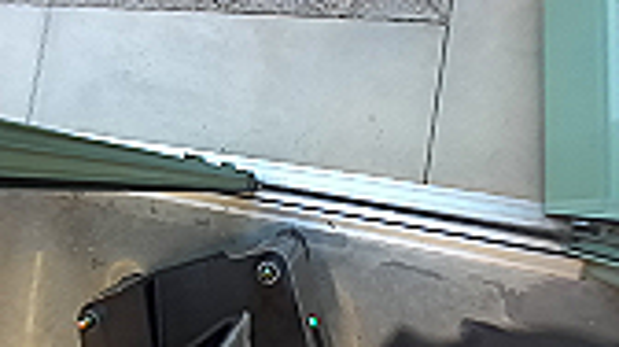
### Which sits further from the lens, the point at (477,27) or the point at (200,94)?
That's the point at (200,94).

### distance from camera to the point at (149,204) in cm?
It's 115.6 centimetres away.

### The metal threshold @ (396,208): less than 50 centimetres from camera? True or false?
false

